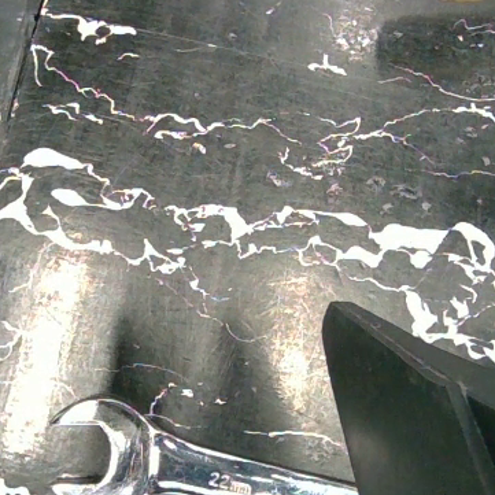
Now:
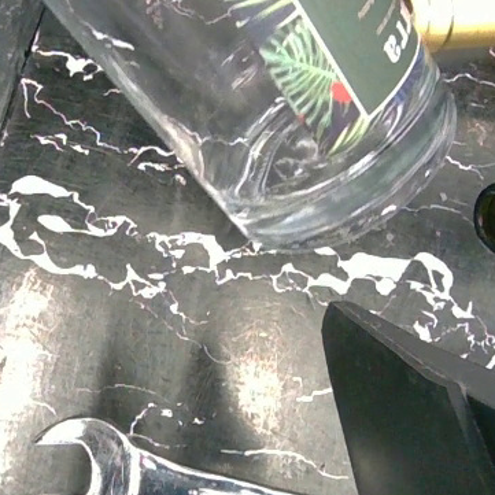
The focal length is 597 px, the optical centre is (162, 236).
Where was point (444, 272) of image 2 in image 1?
[486, 243]
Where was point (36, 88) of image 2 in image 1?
[46, 54]
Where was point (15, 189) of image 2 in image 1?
[28, 162]
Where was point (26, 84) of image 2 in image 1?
[36, 50]
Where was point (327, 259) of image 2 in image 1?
[356, 231]
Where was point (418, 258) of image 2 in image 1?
[457, 228]
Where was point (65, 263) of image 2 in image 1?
[80, 239]
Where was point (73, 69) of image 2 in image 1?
[85, 32]
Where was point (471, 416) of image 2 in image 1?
on the gripper
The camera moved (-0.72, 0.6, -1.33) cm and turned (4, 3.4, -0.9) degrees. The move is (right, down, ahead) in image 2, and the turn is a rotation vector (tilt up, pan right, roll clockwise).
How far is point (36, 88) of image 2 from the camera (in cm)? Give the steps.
In image 1: (46, 54)
Lens distortion: small
Corrected for the turn = (46, 54) rotated by (-4, -3.4, 0.9) degrees = (14, 95)
Shift in x = 14 - 36 = -22 px
Pixels from centre = 14 - 162 = -148 px
Depth = (focal length · move right - pixels from centre · move ahead) / shift = (597 · (-0.72) - (-148) · (-1.33)) / (-22) = (-429.84 - 196.84) / (-22) = -626.68 / (-22) = 28.5 cm
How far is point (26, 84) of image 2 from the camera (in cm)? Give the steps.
In image 1: (36, 50)
Lens distortion: small
Corrected for the turn = (36, 50) rotated by (-4, -3.4, 0.9) degrees = (4, 90)
Shift in x = 4 - 26 = -22 px
Pixels from centre = 4 - 162 = -158 px
Depth = (focal length · move right - pixels from centre · move ahead) / shift = (597 · (-0.72) - (-158) · (-1.33)) / (-22) = (-429.84 - 210.14) / (-22) = -639.98 / (-22) = 29.1 cm
